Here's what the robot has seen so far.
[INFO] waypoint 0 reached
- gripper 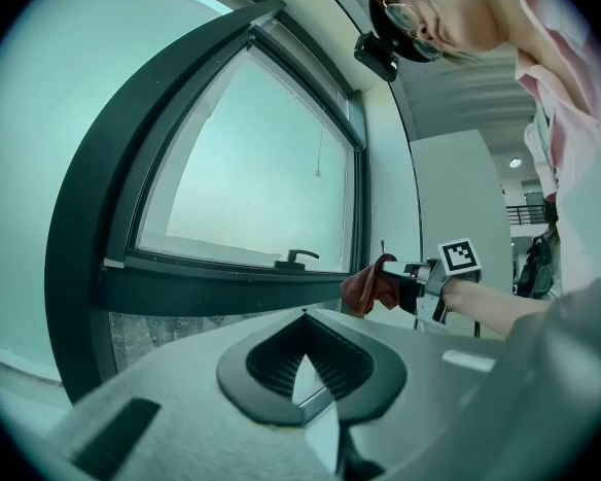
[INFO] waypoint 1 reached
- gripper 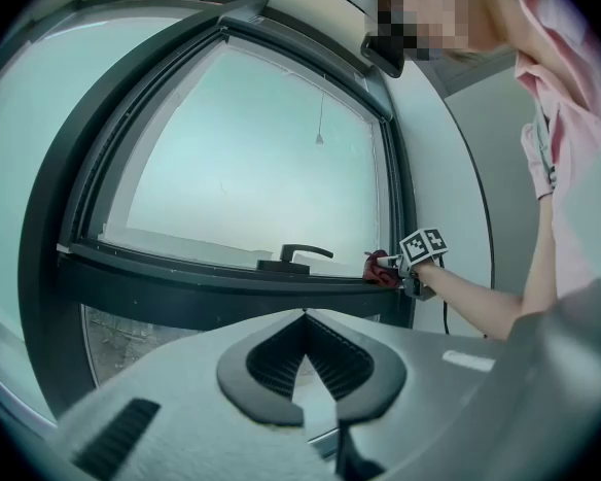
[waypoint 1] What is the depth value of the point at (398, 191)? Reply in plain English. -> The depth of the point at (398, 191) is 51.7 centimetres.
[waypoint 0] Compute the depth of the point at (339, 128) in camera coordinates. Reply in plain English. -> The point at (339, 128) lies at roughly 67.7 centimetres from the camera.
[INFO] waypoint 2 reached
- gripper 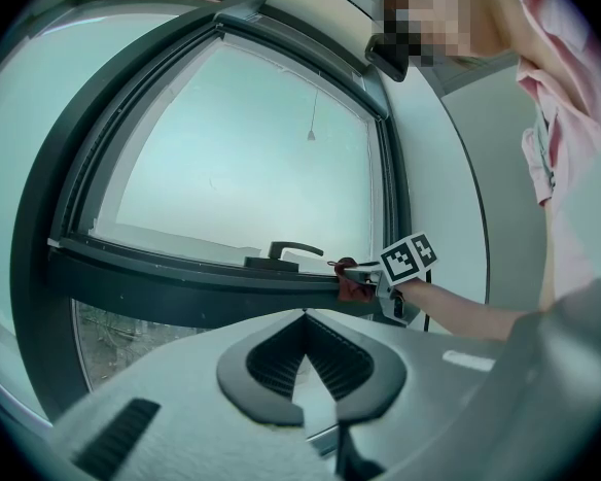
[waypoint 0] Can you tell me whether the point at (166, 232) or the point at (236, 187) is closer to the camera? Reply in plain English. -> Of the point at (166, 232) and the point at (236, 187), the one in front from the camera's view is the point at (166, 232).
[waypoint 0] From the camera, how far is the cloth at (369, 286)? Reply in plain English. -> The scene depth at the cloth at (369, 286) is 31.3 centimetres.
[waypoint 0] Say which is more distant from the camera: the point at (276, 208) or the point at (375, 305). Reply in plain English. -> Of the point at (276, 208) and the point at (375, 305), the one farther from the camera is the point at (375, 305).
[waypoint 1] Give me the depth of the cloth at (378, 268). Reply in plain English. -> The z-distance from the camera to the cloth at (378, 268) is 42.5 centimetres.
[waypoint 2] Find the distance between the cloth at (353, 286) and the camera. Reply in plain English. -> The range from the camera to the cloth at (353, 286) is 34.1 centimetres.
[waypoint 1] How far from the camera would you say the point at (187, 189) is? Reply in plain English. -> The distance between the lens and the point at (187, 189) is 26.7 centimetres.
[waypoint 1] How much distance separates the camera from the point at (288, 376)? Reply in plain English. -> Looking through the camera, the point at (288, 376) is about 6.8 centimetres away.
